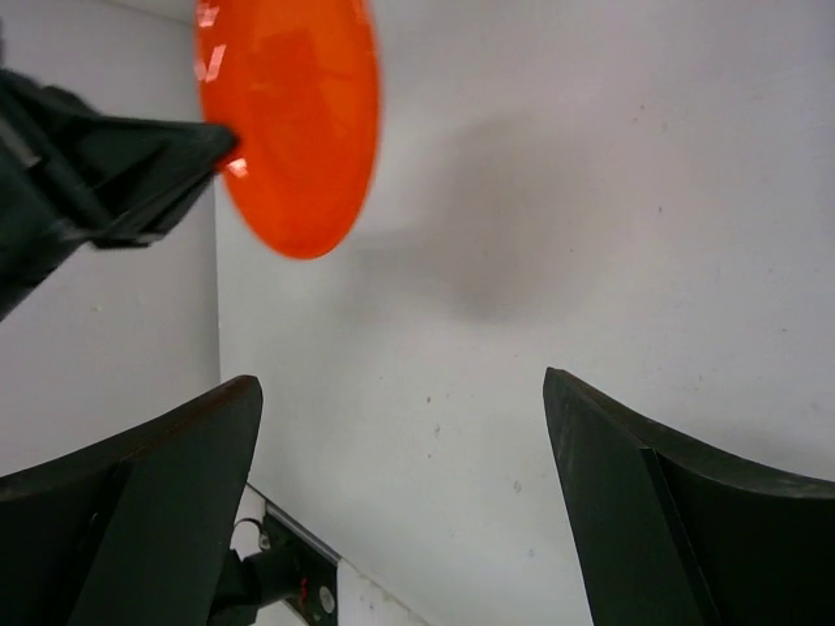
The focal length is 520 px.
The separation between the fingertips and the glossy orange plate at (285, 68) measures 0.186 meters.
